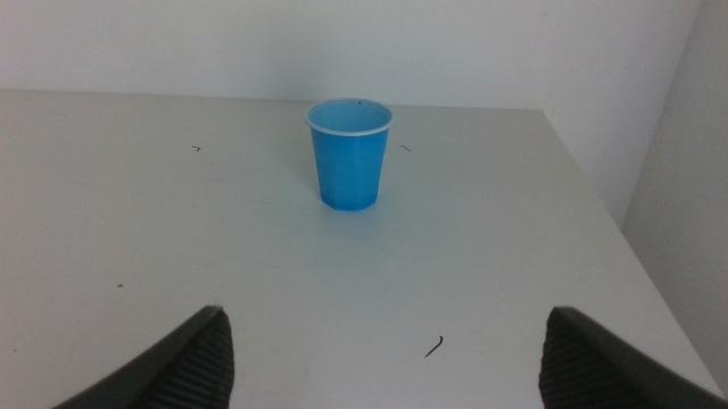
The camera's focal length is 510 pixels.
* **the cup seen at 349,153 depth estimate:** 39.1 centimetres.
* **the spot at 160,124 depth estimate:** 56.6 centimetres.
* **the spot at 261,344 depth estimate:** 31.0 centimetres.
